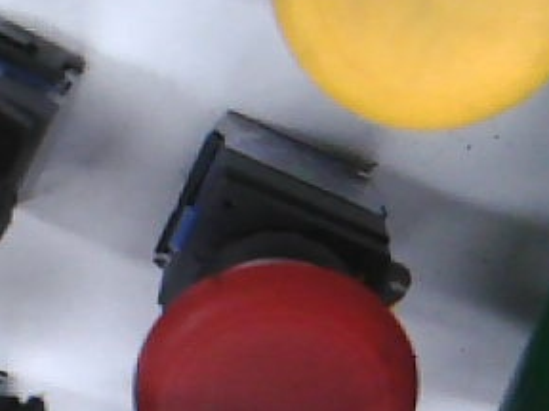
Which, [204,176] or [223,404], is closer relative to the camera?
[223,404]

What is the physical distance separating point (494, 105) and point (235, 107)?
0.083 meters

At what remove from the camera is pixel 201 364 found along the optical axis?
118 millimetres

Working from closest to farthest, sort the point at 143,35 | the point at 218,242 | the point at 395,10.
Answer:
the point at 395,10, the point at 218,242, the point at 143,35

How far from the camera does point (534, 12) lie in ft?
0.345

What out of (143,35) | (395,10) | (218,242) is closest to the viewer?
(395,10)

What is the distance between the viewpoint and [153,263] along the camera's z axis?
0.197 m

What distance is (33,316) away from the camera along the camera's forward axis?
201mm

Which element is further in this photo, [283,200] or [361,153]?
[361,153]

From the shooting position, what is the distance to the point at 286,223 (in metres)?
0.154

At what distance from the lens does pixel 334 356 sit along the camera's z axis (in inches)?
4.66

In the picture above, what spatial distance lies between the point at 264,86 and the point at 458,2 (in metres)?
0.083

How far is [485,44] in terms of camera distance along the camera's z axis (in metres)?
0.106

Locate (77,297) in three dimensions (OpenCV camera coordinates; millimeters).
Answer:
(-42, 20, 200)

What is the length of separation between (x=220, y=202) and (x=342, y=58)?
0.052m

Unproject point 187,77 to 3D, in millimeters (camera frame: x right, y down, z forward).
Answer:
(-17, -25, 183)

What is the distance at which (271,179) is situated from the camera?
6.19 inches

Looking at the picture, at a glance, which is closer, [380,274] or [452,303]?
[380,274]

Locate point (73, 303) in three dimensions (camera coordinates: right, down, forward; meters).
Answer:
(-0.043, 0.021, 0.200)

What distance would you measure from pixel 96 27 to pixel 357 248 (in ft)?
0.223

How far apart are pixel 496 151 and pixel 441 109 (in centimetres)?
8.2

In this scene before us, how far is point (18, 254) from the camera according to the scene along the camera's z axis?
0.643ft
